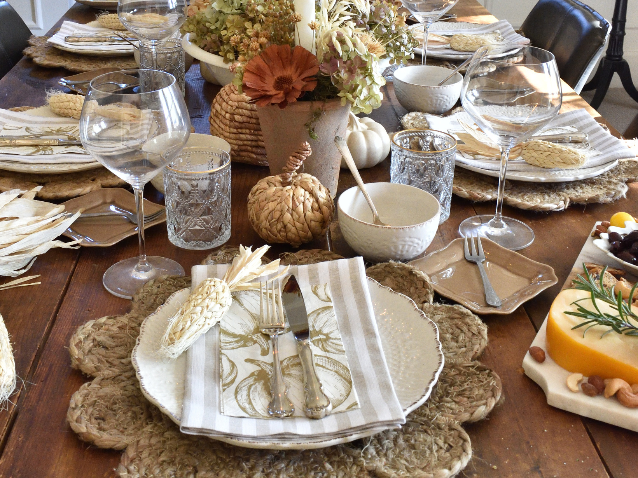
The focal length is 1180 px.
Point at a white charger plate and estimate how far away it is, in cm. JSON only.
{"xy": [393, 332], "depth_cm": 111.2}
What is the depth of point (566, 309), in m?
1.103
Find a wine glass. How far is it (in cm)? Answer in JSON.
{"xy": [135, 151], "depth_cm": 118.8}
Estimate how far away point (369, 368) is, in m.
1.056
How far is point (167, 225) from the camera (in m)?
1.347
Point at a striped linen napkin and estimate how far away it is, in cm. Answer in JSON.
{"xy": [357, 359], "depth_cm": 106.9}
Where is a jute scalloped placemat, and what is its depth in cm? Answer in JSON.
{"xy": [280, 472], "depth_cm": 97.6}
